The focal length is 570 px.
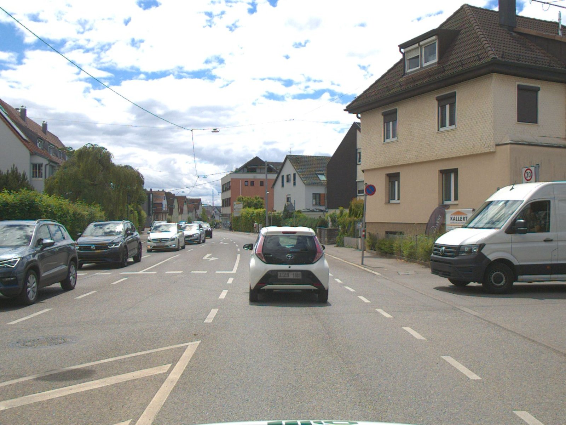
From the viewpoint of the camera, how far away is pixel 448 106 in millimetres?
23418

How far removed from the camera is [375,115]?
2808 cm

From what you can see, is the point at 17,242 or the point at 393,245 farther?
the point at 393,245

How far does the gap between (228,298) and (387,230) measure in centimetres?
1706

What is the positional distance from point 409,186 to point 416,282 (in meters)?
11.2

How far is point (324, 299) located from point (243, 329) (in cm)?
316

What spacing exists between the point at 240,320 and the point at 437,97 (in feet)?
58.5

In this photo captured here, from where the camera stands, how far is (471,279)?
1300cm

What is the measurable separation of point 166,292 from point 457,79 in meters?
15.0

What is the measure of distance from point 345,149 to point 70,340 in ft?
161

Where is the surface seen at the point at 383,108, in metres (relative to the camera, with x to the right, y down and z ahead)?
(4.83, -4.78, 27.45)

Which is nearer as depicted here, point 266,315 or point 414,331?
point 414,331

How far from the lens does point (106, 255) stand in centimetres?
2033

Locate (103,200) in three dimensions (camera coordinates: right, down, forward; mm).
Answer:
(-13392, -828, 42480)

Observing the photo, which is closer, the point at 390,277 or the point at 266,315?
the point at 266,315

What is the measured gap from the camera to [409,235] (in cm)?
2230

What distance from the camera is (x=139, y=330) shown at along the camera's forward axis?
787cm

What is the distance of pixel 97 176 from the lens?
45.3 metres

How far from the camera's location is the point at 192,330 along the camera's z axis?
7940mm

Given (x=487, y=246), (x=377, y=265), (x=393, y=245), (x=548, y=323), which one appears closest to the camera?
(x=548, y=323)

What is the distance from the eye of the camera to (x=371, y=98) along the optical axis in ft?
91.5

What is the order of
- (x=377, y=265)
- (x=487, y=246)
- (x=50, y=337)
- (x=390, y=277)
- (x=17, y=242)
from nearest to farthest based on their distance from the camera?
(x=50, y=337), (x=17, y=242), (x=487, y=246), (x=390, y=277), (x=377, y=265)

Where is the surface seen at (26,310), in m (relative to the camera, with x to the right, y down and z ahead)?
(-4.42, 1.61, 9.86)
